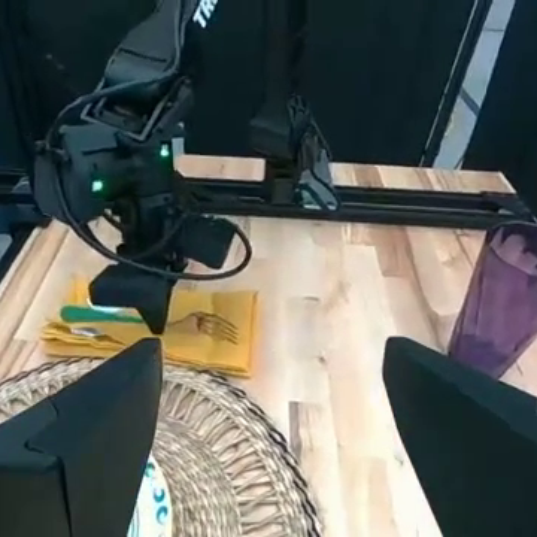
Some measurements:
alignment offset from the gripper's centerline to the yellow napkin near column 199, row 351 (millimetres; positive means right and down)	(-41, 212)
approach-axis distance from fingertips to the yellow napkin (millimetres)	369
